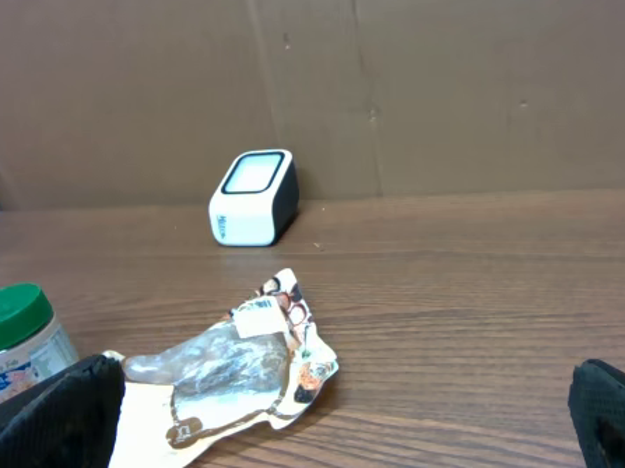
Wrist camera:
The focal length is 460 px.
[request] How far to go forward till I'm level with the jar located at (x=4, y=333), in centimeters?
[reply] 19.8 centimeters
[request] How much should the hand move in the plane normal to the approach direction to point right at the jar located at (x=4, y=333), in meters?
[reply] 0.267 meters left; 0.151 meters down
